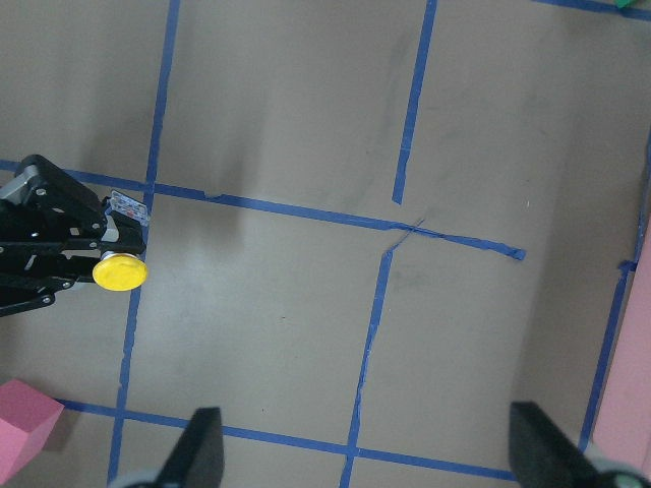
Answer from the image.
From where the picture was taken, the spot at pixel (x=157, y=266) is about 18.6 inches away.
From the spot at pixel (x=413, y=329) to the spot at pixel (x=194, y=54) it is 13.6 inches.
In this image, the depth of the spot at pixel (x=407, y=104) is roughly 18.0 inches.
